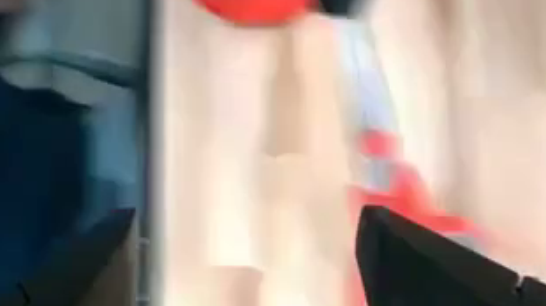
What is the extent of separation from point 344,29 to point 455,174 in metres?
0.107

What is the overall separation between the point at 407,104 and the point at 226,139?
12.7cm

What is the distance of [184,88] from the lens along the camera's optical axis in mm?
416

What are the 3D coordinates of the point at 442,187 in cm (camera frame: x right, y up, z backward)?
(8.4, -1.7, -29.9)

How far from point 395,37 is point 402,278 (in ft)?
0.819

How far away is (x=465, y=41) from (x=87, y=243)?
0.258m

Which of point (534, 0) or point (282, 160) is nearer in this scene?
point (534, 0)

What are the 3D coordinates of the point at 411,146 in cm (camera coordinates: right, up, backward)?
(7.1, 0.4, -31.1)

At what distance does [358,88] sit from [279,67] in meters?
0.059

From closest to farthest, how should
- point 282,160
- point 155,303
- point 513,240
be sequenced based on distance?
point 513,240 → point 282,160 → point 155,303

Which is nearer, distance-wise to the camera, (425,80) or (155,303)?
(425,80)

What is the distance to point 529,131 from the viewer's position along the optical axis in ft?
0.913

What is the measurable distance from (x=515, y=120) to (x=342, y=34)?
10.8 centimetres

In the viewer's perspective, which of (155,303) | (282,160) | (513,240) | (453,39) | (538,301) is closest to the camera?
(538,301)

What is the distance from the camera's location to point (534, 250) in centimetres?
27.3

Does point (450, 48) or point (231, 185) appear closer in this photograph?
point (450, 48)

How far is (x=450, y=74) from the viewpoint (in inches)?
11.91

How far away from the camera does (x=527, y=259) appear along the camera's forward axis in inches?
10.80

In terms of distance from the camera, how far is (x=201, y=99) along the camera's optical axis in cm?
40.4

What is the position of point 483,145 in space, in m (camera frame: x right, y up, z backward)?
(0.100, 0.004, -0.290)

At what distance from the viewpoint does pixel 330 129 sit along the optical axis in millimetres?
341

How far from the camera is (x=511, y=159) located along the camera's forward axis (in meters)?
0.282

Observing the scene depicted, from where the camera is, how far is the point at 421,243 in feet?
0.300
